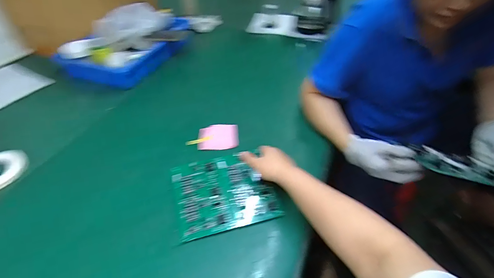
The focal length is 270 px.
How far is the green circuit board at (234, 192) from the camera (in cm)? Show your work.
Endpoints: (178, 219), (276, 193)
Actual size ≈ 21.1 cm
Apparent size = sqrt((276 - 178)^2 + (219 - 193)^2) = 101 px
Distance = focal length * actual size / apparent size = 270 * 21.1 / 101 = 56.4 cm
